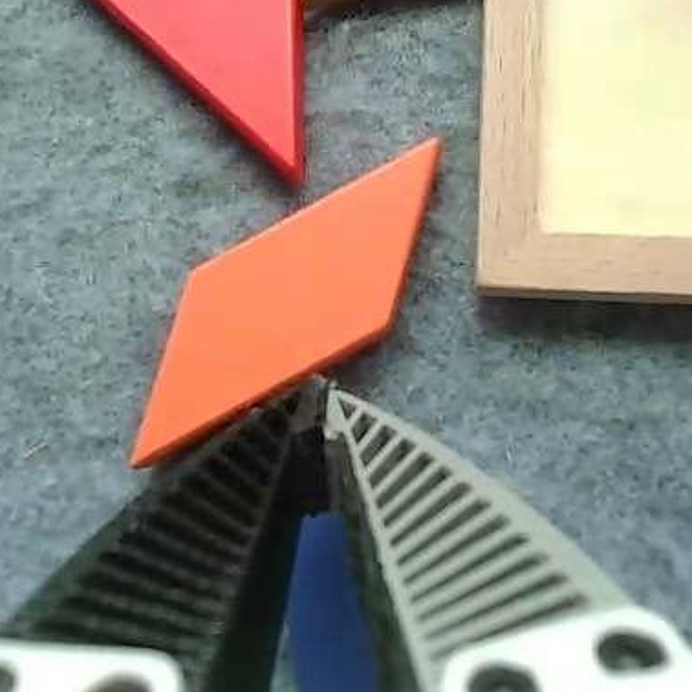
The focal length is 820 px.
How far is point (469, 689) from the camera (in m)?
0.069
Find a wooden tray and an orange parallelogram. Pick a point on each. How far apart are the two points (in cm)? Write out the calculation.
Wooden tray: pixel (515, 83), depth ≈ 14.3 cm
Orange parallelogram: pixel (290, 301), depth ≈ 13.8 cm
Offset in the image plane ≈ 5.4 cm
Depth offset = 14.3 − 13.8 = 0.5 cm
Straight-line distance = √(offset in the image plane² + depth offset²) = √(5.4² + 0.5²) = 5.4 cm
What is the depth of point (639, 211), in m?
0.141
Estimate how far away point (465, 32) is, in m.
0.154
